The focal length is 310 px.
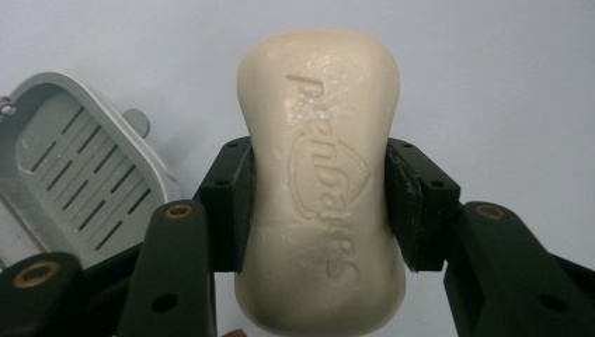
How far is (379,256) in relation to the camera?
91mm

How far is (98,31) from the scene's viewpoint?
0.755 ft

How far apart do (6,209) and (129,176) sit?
0.070 metres

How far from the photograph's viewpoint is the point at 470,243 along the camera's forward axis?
0.067m

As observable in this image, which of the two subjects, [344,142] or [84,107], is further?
[84,107]

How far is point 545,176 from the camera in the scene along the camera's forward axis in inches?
8.39

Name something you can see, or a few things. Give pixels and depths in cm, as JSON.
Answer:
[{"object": "grey slotted soap dish", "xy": [77, 174], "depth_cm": 18.0}]

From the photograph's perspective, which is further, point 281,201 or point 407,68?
point 407,68

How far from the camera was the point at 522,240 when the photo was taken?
64 millimetres

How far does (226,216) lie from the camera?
3.03 inches

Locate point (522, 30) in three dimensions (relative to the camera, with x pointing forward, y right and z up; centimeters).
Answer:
(23.0, 17.1, 10.6)

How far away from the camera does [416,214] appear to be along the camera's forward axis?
79mm

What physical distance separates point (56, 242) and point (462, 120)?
0.275 meters

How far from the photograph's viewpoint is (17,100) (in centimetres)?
17.3

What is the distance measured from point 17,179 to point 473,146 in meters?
0.298

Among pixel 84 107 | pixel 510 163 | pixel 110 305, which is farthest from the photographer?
pixel 510 163

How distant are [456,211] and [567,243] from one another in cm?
19.7

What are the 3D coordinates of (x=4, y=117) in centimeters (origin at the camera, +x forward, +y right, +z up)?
(17.5, -16.9, 3.0)
